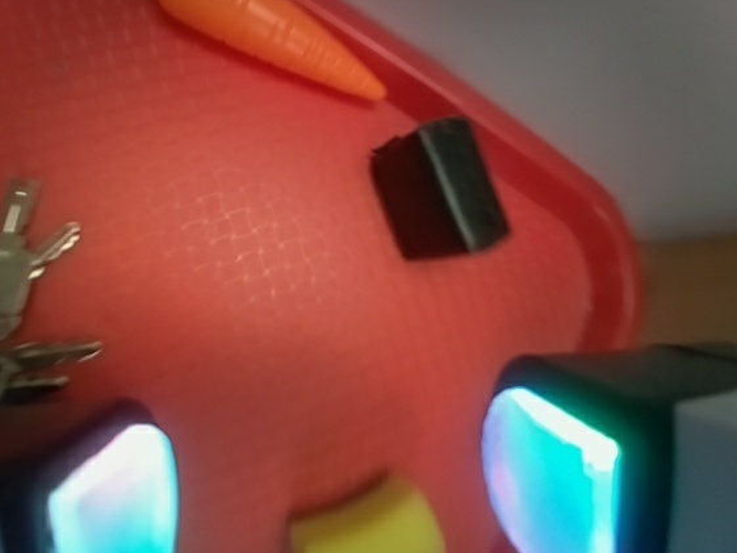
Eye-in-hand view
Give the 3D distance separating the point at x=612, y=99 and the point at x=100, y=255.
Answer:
roughly 19.7 cm
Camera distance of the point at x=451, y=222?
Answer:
roughly 14.8 cm
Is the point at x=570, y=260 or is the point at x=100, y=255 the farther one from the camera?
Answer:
the point at x=570, y=260
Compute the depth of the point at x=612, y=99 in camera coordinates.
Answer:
roughly 16.2 cm
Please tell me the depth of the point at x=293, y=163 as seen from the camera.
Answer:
roughly 16.9 cm
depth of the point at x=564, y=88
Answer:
roughly 16.7 cm
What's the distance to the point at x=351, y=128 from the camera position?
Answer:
roughly 17.8 cm
